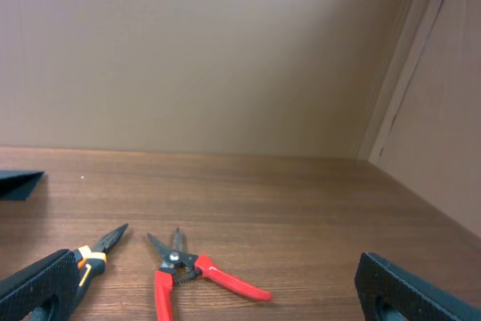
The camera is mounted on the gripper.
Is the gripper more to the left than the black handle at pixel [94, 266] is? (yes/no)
no
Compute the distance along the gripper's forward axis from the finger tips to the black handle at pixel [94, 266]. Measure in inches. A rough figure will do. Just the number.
6
